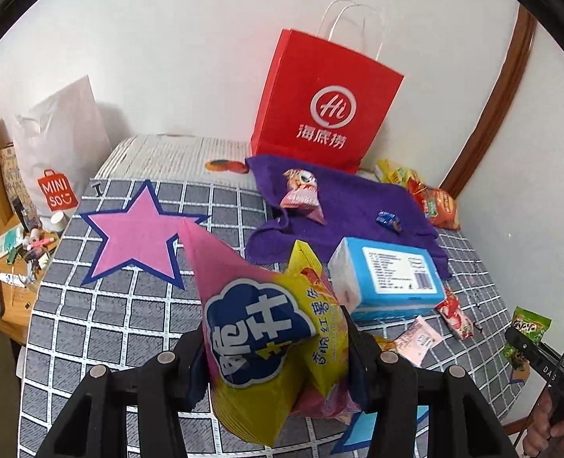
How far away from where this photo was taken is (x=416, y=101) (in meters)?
0.51

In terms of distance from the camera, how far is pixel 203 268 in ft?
0.28

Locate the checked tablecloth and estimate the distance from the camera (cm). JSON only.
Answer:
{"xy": [123, 314], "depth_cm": 19.5}

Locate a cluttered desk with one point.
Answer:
(13, 251)

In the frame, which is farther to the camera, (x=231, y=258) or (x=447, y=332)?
(x=447, y=332)

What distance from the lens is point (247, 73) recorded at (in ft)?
1.38

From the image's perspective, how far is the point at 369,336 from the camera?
0.09 metres

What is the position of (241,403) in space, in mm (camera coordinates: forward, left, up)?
(65, 13, -58)

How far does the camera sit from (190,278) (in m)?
0.25

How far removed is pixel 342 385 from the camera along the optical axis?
7.6 cm

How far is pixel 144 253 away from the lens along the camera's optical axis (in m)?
0.26

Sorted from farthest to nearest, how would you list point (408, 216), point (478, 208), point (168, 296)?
point (478, 208), point (408, 216), point (168, 296)

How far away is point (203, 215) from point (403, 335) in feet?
1.04

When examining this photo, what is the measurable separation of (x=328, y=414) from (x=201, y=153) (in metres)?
0.47

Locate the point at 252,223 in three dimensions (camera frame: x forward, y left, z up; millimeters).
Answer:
(341, 41, 8)

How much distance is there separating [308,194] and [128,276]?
10.41 inches

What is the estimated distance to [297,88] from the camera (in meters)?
0.36

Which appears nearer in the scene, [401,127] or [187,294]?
[187,294]

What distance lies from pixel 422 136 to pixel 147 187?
27.78 inches
